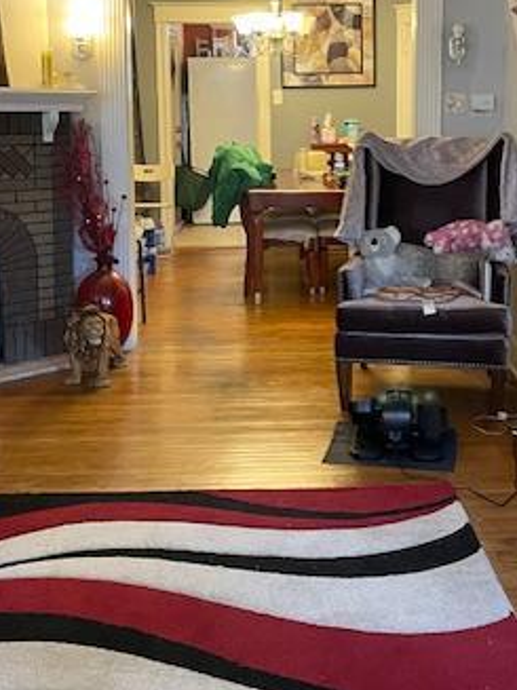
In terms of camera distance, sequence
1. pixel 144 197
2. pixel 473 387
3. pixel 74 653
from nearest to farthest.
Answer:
pixel 74 653 < pixel 473 387 < pixel 144 197

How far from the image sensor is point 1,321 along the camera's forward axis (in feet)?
15.2

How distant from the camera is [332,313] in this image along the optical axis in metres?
5.79

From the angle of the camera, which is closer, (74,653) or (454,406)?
(74,653)

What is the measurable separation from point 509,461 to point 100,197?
2.43 meters

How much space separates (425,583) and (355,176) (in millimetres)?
2259

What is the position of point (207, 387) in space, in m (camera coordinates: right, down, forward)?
(-0.22, 0.18, 4.33)

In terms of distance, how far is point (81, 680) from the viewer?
85.4 inches

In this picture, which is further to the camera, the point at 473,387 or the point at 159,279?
the point at 159,279

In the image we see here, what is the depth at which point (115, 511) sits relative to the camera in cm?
302

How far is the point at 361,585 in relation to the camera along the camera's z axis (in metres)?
2.52

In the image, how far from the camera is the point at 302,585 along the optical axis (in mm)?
2539

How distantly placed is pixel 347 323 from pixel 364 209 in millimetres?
769

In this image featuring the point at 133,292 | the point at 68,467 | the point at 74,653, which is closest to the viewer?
the point at 74,653

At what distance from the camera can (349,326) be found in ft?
12.4

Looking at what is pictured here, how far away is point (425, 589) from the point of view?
2.49m

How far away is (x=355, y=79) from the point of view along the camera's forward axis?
834 centimetres

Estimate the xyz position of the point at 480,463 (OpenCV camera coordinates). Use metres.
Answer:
(0.78, 0.41, 3.37)

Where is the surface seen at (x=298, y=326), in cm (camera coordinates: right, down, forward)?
(23, -11, 545)

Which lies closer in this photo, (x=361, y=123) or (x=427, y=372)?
(x=427, y=372)

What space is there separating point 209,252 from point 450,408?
4409 millimetres

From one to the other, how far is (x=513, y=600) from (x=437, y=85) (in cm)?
296

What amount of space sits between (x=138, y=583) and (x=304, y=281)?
403cm
